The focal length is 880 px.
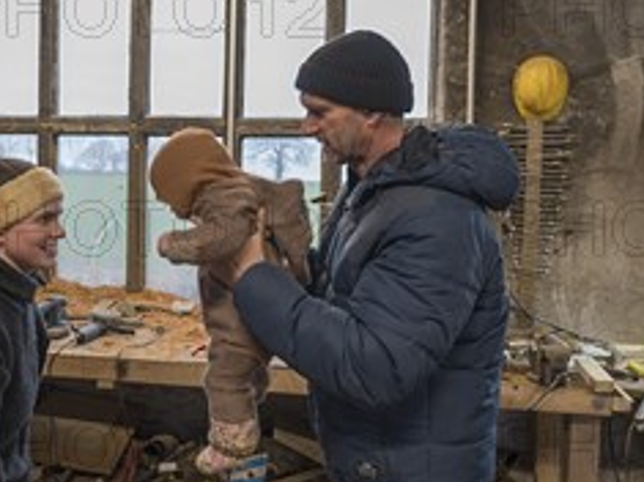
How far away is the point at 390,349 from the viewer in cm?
149

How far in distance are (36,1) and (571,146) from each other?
2.72 metres

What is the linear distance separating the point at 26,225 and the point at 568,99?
3.06 meters

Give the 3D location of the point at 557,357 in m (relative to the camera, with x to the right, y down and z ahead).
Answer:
(0.85, 0.43, 3.32)

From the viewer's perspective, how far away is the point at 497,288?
1.74 metres

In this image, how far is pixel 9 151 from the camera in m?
4.55

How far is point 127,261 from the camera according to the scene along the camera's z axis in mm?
4461

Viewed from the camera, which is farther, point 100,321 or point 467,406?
point 100,321

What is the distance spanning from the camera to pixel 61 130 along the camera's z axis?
4466mm

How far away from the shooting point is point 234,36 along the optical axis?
14.2 ft

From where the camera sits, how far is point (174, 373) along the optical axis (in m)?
3.27

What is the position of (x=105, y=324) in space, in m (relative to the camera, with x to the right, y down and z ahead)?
(-0.95, 0.37, 3.76)

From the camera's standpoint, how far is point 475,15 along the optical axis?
13.5ft

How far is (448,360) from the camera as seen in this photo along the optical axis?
169 centimetres

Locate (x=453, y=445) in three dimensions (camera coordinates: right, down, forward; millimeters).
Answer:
(244, 388, 1685)

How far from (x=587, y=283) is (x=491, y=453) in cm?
252

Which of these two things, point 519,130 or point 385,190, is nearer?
point 385,190

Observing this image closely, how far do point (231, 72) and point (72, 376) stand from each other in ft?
5.76

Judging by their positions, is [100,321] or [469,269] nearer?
[469,269]

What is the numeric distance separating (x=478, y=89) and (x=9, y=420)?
300 cm

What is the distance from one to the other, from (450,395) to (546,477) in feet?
7.24
